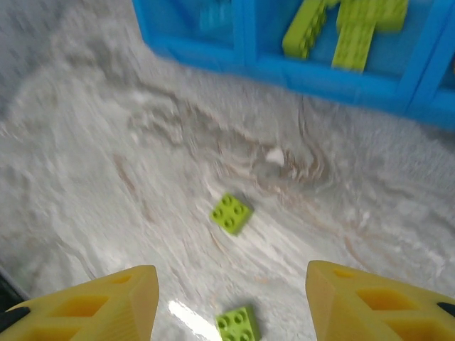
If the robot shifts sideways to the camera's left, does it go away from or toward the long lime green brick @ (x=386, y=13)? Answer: away from
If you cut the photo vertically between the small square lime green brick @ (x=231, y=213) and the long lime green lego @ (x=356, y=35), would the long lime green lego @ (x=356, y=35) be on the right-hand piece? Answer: yes
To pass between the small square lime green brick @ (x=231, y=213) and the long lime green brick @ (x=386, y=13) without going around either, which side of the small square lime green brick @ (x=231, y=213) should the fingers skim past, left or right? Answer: right
